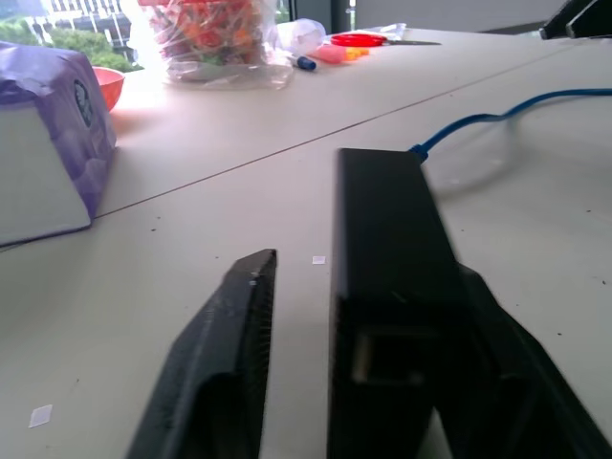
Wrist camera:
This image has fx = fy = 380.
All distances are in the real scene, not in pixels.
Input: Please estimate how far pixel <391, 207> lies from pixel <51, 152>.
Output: 15.6 centimeters
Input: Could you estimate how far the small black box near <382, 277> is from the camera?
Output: 6.8 centimeters
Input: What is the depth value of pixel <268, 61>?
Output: 44.1 centimeters
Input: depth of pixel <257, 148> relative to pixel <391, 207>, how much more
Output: 17.8 centimeters
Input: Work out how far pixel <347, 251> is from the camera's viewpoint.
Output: 7.1 centimeters
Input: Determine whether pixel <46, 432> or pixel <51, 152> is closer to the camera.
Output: Pixel <46, 432>
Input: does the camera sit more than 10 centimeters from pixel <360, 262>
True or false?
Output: False
